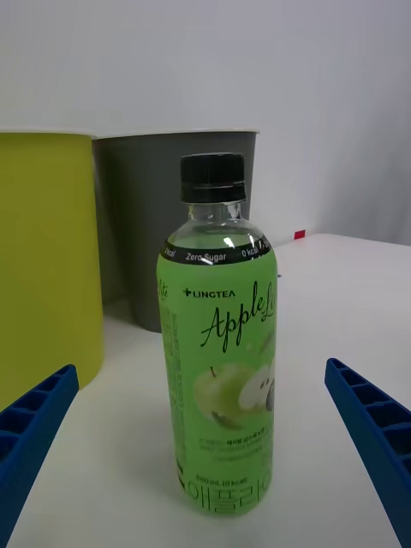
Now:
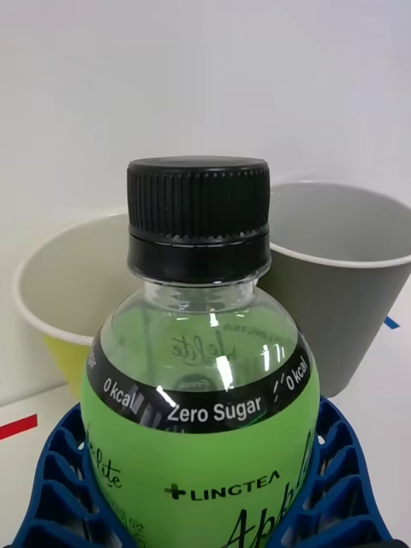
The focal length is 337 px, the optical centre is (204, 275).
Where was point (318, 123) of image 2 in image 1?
[160, 86]
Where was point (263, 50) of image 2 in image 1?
[93, 9]
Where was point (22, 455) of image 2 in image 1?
out of view
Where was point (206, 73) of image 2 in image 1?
[40, 16]
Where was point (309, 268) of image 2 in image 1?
[149, 143]
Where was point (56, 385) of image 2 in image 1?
out of view
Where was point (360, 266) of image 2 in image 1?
[191, 131]
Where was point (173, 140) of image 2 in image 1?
[15, 74]
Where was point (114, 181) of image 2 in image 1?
out of view
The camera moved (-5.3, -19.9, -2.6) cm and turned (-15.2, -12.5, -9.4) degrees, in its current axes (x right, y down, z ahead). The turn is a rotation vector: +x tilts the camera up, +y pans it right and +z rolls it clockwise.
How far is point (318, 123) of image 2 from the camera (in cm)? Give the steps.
Match in image 1: (160, 86)
Lens distortion: small
Corrected for the turn = (160, 86) rotated by (15.2, 12.5, 9.4) degrees = (280, -57)
Disparity in y = -57 - 123 = -180 px
Pixels from centre = -57 - 275 = -332 px
Depth = (focal length * move down - pixels from centre * move ahead) / disparity = (337 * (-19.9) - (-332) * (-2.6)) / (-180) = (-6706.3 - 863.2) / (-180) = -7569.5 / (-180) = 42.1 cm
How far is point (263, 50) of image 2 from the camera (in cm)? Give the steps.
Match in image 1: (93, 9)
Lens distortion: too large to triangulate
Depth by eye ≈ 34.3 cm
